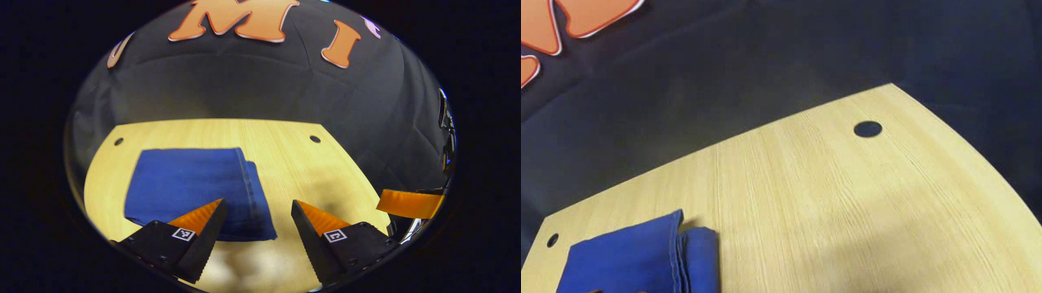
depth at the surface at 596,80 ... 17 in.
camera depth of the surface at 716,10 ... 17 in.
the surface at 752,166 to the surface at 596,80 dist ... 14 in.
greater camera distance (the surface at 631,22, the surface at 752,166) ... The surface at 752,166.
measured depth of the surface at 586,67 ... 16 in.
